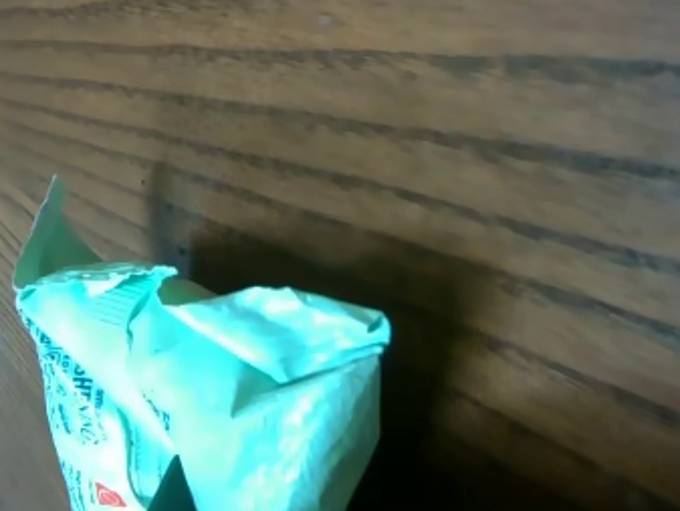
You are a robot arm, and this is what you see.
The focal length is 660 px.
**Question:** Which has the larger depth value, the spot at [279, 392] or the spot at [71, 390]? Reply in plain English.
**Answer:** That's the spot at [71, 390].

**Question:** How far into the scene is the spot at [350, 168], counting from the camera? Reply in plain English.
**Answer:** I'd estimate 8.5 cm.

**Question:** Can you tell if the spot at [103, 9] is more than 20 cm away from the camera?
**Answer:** No.

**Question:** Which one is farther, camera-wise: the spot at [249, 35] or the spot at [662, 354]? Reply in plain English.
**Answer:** The spot at [249, 35] is further.

